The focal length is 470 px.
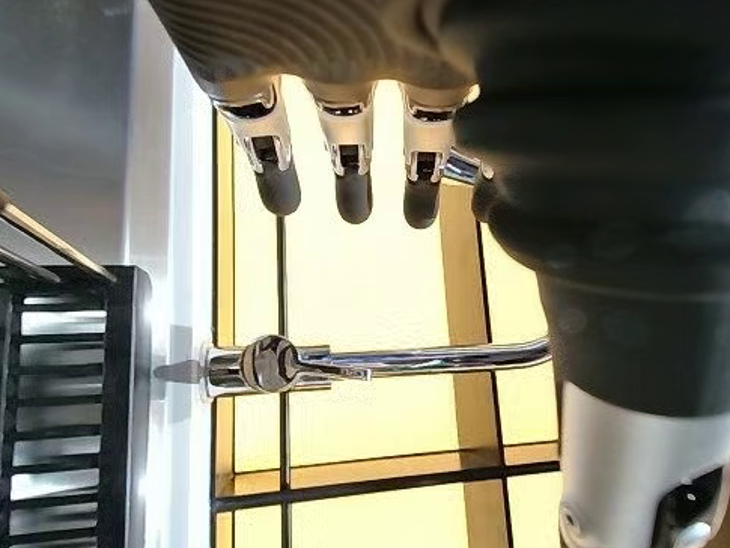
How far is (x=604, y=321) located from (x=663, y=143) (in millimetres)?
26

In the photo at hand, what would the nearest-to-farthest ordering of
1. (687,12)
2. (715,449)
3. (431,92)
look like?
(687,12) < (715,449) < (431,92)

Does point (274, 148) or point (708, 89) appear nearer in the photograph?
point (708, 89)

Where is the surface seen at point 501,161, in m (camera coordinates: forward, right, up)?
(0.065, 0.019, 0.015)

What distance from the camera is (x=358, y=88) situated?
101 millimetres

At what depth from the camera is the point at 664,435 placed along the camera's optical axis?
0.072 m

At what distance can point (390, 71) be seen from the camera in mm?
91

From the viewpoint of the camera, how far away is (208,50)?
92 millimetres

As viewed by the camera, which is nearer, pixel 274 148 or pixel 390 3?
pixel 390 3

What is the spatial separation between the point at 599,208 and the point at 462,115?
0.022m

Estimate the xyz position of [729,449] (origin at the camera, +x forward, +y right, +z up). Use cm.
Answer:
(7.2, 5.9, -2.9)

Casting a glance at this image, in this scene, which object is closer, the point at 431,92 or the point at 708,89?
the point at 708,89

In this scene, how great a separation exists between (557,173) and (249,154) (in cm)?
11.7

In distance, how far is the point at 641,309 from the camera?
0.063 m

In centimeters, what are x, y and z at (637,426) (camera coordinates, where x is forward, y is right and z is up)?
(7.3, 4.4, -2.5)

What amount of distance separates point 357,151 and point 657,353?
117mm

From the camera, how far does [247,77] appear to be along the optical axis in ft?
0.328

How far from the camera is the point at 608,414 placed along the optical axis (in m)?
0.075

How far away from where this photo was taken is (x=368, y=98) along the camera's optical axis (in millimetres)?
122

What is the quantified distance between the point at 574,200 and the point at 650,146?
0.43 inches

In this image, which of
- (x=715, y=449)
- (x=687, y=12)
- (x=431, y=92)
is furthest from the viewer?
(x=431, y=92)

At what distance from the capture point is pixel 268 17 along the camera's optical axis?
8.0 cm
